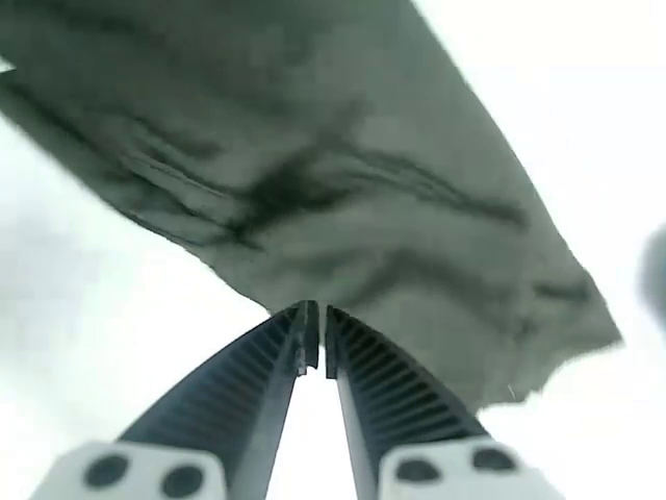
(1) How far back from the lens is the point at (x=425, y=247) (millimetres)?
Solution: 217 millimeters.
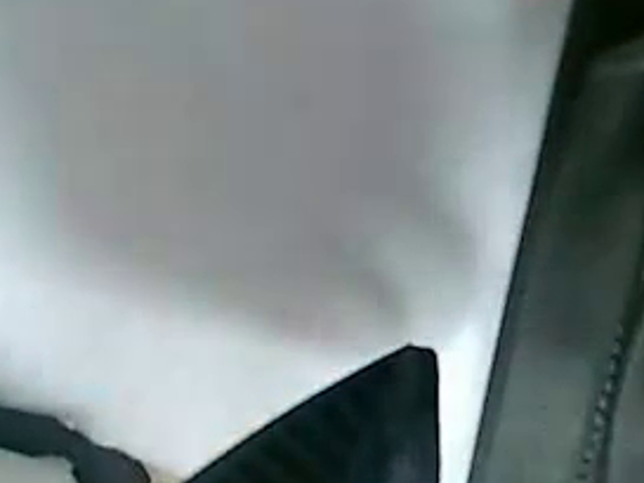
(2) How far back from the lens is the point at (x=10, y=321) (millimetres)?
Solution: 139 millimeters.
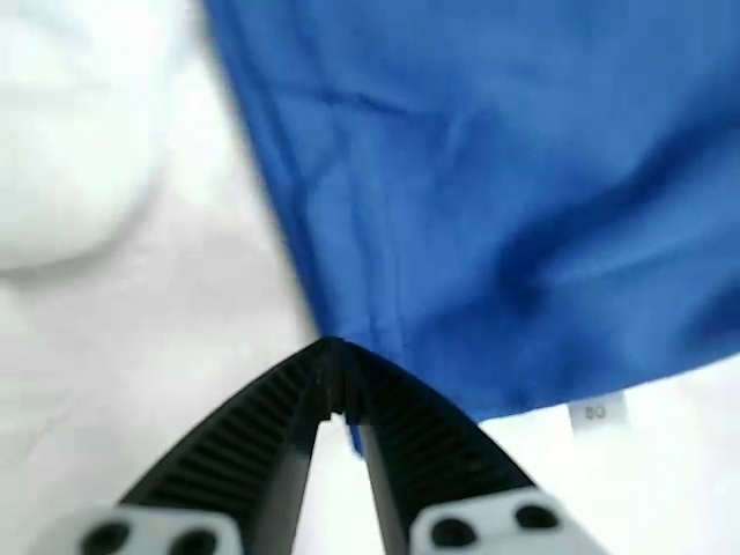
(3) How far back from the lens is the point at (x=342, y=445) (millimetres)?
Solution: 166 millimeters.
